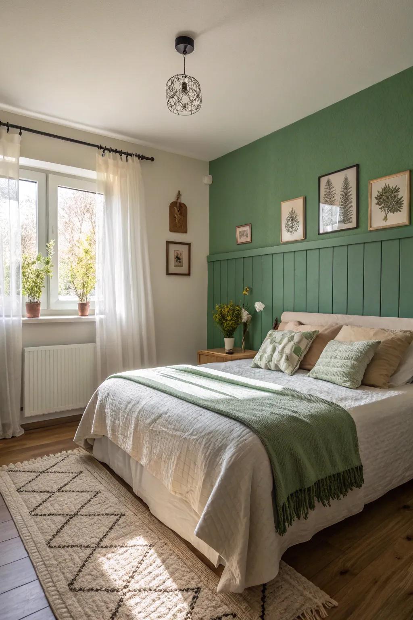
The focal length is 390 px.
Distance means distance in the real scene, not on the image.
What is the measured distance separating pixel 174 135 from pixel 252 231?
4.00ft

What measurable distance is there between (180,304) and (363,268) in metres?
2.09

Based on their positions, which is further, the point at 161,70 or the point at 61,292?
the point at 61,292

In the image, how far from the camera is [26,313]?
11.5ft

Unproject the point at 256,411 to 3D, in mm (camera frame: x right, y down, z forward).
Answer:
(225, 457, 1759)

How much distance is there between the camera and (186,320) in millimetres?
4484

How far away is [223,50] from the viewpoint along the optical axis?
2.51 m

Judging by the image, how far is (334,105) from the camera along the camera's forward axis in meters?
3.21

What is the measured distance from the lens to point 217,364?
3188mm

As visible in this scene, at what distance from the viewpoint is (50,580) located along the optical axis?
1573mm

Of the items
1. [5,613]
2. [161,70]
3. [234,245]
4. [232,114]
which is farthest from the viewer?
[234,245]

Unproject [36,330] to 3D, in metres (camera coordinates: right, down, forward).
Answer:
(-1.55, 0.19, 3.53)

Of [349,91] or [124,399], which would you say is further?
[349,91]

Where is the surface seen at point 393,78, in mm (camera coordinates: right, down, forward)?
(1342, -1658, 2789)

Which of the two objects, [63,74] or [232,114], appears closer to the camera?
[63,74]

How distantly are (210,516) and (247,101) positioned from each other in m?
3.03

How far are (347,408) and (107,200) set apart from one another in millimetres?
2921

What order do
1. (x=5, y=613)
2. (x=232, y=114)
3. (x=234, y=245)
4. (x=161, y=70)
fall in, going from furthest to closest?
(x=234, y=245), (x=232, y=114), (x=161, y=70), (x=5, y=613)

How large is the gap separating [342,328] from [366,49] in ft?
5.98

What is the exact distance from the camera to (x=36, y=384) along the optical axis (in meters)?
3.42

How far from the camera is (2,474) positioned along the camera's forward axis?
251 centimetres

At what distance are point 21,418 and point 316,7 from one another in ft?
12.1

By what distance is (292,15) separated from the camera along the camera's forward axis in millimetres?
2207
